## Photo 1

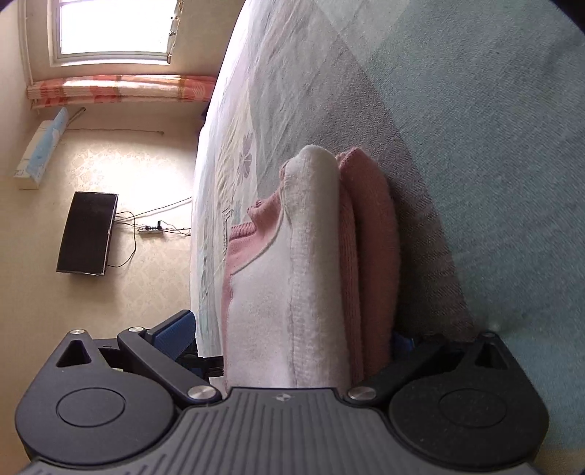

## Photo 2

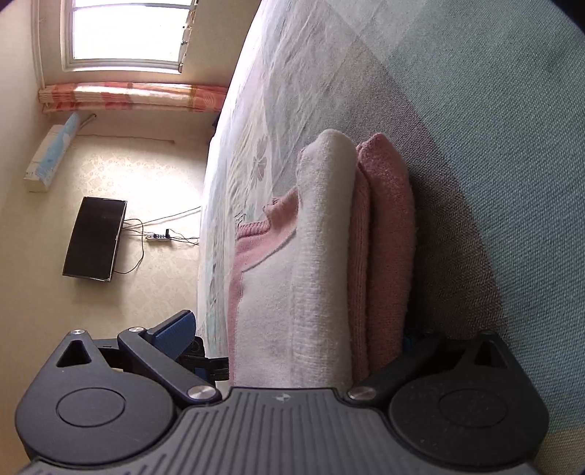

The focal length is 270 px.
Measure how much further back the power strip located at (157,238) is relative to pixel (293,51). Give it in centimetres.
The power strip located at (157,238) is 176.0 centimeters farther back.

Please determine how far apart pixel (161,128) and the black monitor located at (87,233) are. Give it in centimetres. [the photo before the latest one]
I get 141.7 centimeters.

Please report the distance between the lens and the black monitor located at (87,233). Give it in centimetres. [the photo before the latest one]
Roughly 174.9 centimeters.

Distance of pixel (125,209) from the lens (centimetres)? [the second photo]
About 200.8 centimeters.

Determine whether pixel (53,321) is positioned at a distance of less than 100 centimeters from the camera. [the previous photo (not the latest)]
No

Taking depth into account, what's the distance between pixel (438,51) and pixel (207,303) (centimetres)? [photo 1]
They're about 76.9 centimeters apart.

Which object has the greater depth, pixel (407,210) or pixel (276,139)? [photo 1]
Pixel (276,139) is more distant.

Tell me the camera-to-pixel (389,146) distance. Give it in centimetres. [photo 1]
14.2 centimeters, roughly.

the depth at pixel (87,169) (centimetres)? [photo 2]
209.6 centimeters, roughly.

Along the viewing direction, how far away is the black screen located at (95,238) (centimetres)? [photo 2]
I'd say 179.4 centimeters.

